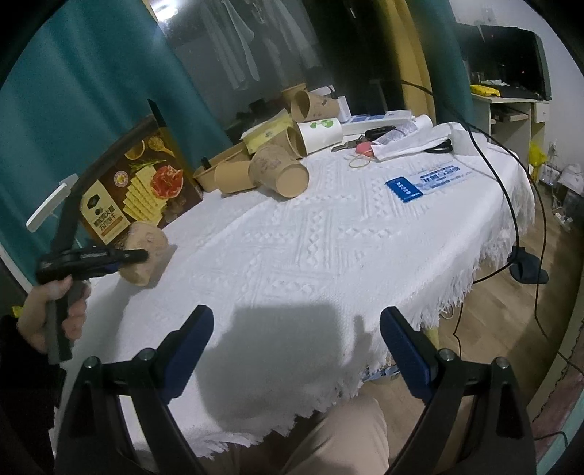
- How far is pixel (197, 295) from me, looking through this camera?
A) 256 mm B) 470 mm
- A)
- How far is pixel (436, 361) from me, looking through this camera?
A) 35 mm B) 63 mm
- B)
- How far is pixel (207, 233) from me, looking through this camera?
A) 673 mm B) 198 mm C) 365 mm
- C)
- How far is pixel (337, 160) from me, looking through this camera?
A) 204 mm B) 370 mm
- B)
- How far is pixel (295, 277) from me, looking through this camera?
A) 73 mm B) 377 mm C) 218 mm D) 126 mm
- C)
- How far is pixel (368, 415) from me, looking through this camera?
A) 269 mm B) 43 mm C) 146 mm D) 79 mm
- A)
